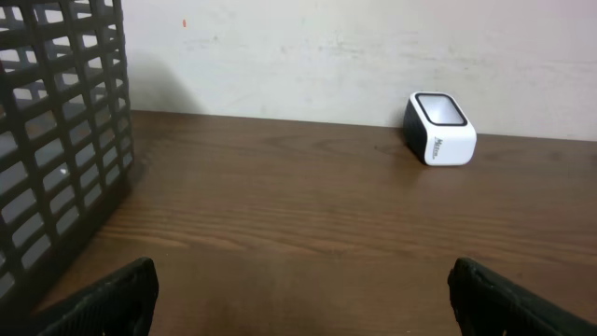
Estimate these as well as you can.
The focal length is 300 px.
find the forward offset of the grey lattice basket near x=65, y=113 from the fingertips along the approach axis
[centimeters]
Looks like 16.3 centimeters.

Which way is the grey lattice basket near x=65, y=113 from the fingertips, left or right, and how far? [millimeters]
About 187 millimeters to the left.

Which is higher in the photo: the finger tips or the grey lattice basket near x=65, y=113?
In the photo, the grey lattice basket near x=65, y=113 appears higher than the finger tips.

